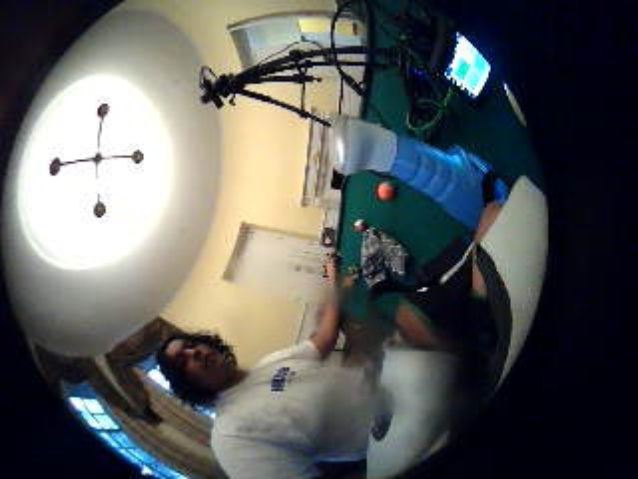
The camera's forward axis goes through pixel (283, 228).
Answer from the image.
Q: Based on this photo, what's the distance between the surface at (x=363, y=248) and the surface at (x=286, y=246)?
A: about 326 centimetres
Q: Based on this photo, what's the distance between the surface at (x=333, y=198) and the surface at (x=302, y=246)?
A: about 132 centimetres
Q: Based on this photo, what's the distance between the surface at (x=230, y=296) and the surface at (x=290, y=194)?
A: about 265 centimetres
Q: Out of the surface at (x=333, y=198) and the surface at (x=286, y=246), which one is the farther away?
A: the surface at (x=286, y=246)
